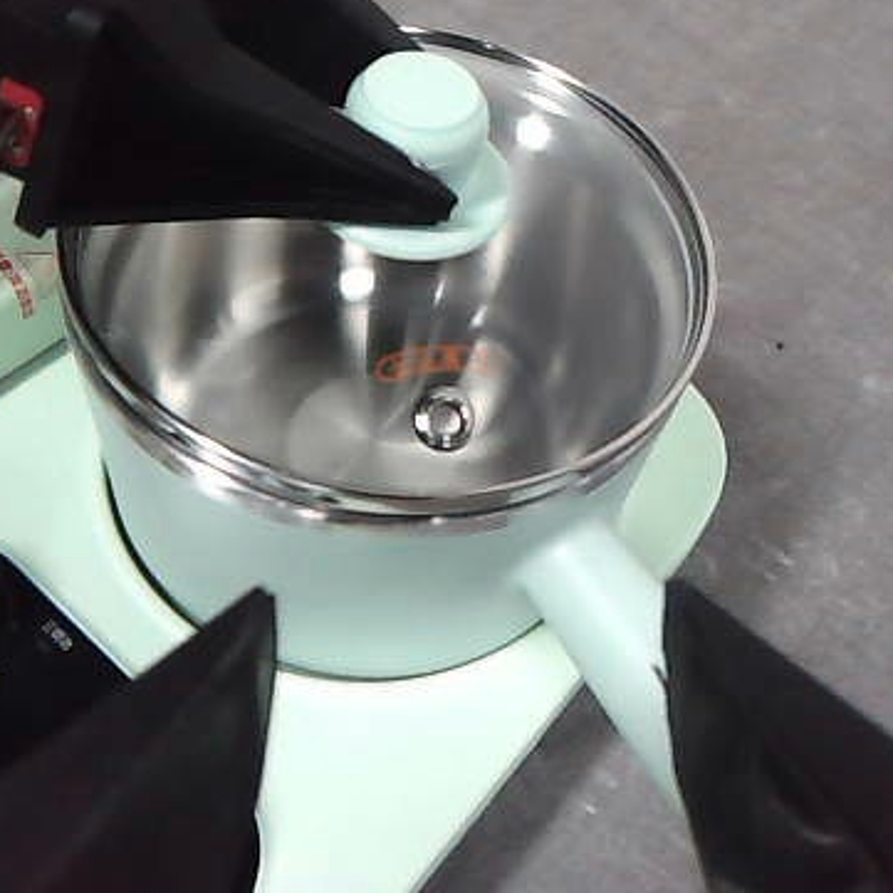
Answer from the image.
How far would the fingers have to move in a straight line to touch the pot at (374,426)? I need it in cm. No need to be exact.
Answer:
22 cm
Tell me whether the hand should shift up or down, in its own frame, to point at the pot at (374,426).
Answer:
down
